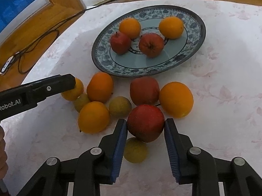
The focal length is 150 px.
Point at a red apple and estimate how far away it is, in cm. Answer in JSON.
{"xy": [145, 122], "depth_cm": 11.0}
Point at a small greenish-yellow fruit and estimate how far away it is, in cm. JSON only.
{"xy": [135, 150], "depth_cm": 11.8}
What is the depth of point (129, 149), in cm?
11.9
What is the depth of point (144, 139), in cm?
11.4
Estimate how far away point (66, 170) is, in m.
0.061
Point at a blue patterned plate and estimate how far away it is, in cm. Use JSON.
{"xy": [197, 43], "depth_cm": 17.7}
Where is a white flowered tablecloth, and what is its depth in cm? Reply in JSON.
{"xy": [255, 92], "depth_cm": 13.3}
